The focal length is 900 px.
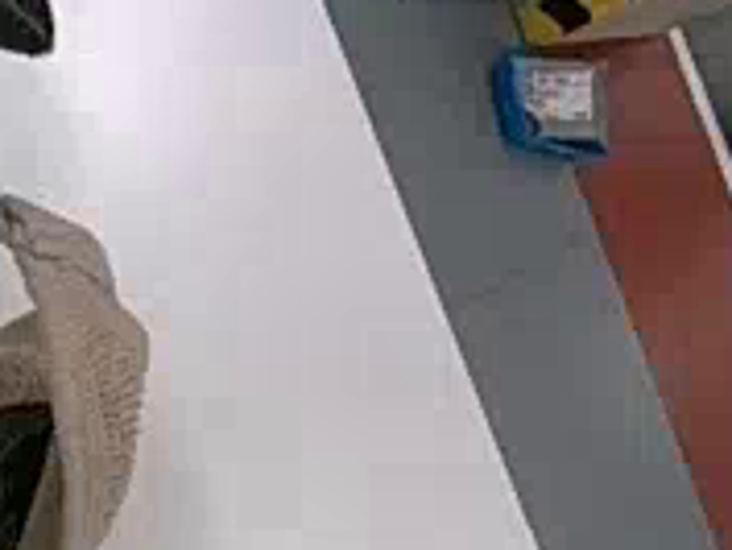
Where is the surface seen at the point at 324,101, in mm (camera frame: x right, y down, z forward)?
(-20, -87, 443)

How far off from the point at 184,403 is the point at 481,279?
1.50m

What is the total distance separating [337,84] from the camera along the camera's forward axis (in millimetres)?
452

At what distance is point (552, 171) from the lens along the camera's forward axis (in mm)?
2099

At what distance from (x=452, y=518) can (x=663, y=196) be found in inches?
87.02

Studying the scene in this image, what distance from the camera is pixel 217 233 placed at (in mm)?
378

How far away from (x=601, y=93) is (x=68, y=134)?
6.141 feet

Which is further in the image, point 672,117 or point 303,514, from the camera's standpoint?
point 672,117

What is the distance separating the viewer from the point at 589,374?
1.99 meters

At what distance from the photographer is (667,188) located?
249.5cm

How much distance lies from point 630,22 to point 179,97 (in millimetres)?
2126

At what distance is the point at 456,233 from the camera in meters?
1.80

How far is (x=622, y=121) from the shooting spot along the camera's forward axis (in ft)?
7.94

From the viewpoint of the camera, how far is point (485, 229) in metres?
1.86

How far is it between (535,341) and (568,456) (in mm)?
247

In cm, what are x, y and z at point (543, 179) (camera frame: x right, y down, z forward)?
(41.6, -22.4, 207.4)

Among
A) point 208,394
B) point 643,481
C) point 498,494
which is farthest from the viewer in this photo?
point 643,481

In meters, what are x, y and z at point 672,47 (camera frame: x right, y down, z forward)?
(0.975, -0.725, 2.788)

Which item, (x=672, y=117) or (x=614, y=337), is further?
(x=672, y=117)

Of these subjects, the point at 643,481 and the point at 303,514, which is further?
the point at 643,481

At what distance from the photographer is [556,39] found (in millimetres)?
2162

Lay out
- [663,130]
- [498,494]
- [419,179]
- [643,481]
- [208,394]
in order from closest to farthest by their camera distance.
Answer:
[208,394], [498,494], [419,179], [643,481], [663,130]

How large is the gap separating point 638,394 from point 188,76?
190.1 centimetres
